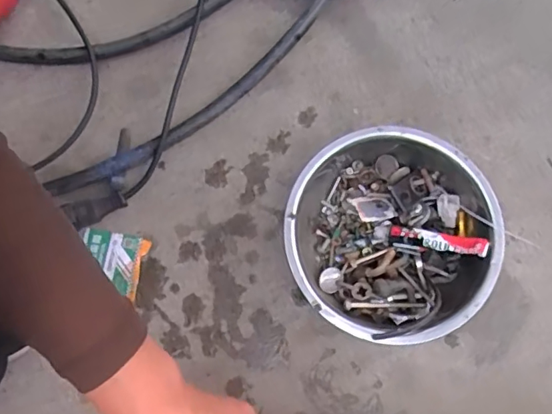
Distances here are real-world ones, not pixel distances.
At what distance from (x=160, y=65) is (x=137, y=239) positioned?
18.5 centimetres

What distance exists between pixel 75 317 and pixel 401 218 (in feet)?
0.968

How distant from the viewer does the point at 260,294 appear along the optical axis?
20.52 inches

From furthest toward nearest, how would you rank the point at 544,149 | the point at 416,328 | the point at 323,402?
the point at 544,149 → the point at 323,402 → the point at 416,328

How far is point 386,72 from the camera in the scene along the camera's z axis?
0.571 meters

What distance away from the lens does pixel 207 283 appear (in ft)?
1.718

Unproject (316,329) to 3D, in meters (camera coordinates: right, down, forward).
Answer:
(0.039, 0.120, 0.520)

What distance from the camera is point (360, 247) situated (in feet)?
1.657

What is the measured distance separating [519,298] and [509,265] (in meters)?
0.033

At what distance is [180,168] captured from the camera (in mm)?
549

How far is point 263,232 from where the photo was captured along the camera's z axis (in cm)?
53.4

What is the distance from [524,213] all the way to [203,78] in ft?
1.181

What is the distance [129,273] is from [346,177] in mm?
234

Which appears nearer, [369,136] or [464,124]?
[369,136]

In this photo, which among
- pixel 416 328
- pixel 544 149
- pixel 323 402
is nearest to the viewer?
pixel 416 328

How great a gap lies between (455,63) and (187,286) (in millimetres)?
368

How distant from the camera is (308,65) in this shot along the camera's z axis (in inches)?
22.32

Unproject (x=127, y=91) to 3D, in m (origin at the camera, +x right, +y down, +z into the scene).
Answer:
(-0.156, -0.121, 0.556)

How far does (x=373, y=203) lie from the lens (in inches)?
19.80

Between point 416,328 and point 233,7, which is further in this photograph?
point 233,7

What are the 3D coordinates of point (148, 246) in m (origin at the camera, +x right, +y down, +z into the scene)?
(-0.127, 0.039, 0.528)

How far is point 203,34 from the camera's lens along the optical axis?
22.32 inches

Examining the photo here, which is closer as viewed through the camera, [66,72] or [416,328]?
[416,328]
